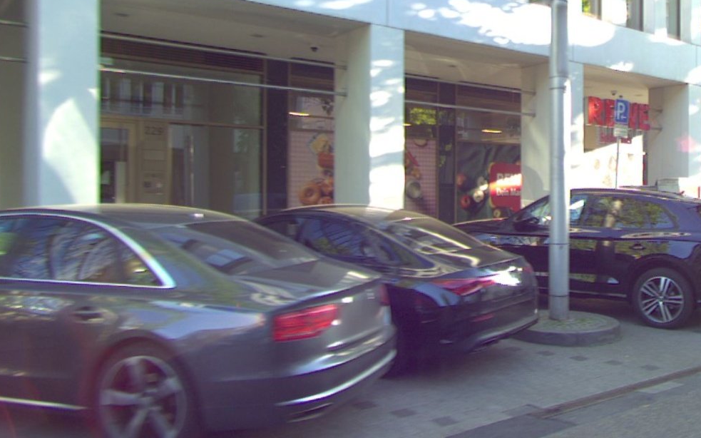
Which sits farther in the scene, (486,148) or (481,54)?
(486,148)

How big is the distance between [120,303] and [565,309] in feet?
16.8

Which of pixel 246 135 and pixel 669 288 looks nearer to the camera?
pixel 669 288

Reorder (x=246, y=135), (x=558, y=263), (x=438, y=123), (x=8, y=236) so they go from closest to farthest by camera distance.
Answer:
1. (x=8, y=236)
2. (x=558, y=263)
3. (x=246, y=135)
4. (x=438, y=123)

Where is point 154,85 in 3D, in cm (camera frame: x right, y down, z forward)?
(-402, -272, 1567)

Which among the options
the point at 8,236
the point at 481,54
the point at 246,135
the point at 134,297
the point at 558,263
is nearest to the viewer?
the point at 134,297

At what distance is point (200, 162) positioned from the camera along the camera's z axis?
15755mm

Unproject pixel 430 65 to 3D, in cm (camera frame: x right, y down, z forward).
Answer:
(161, -295, 1398)

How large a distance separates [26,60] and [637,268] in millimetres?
7572

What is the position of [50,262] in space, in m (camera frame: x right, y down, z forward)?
(-2.01, 0.28, 5.28)

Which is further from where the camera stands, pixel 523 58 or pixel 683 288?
pixel 523 58

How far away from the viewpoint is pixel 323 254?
567 cm

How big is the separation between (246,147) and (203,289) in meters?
9.24

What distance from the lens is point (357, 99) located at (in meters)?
10.4

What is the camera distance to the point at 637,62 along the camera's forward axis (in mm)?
13136

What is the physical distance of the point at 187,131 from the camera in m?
13.7

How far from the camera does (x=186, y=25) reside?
444 inches

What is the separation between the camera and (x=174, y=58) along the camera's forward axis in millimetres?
12426

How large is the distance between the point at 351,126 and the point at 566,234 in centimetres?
385

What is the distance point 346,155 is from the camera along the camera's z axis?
10632mm

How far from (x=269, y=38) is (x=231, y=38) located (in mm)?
610

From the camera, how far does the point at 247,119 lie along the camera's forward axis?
1354 cm

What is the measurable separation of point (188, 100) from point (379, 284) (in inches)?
470
